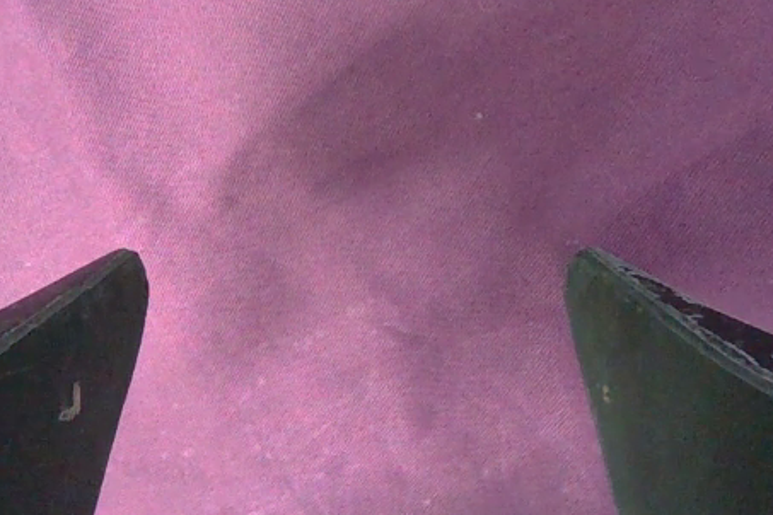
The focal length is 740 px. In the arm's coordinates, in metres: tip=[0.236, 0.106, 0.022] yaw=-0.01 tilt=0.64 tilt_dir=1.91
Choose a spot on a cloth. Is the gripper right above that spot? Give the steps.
Cloth: at (354, 29)
Going straight down, the gripper lands at: (375, 233)
Gap right in the picture ≈ -0.004 m
Gap up in the picture ≈ 0.046 m
Picture right, in the arm's axes = (cos(yaw), sin(yaw)) = (cos(-0.01), sin(-0.01)) = (1.000, -0.010)
Picture up, in the arm's axes = (-sin(yaw), cos(yaw)) = (0.010, 1.000)
Move = gap right × picture right + gap up × picture up = -0.004 × (1.000, -0.010) + 0.046 × (0.010, 1.000) = (-0.004, 0.046) m
New position = tip + move = (0.236, 0.106) + (-0.004, 0.046) = (0.232, 0.152) m
Length of the move = √((-0.004)² + 0.046²) = 0.046 m
Lined up (within 0.02 m)? 0.046 ≥ 0.02, so no
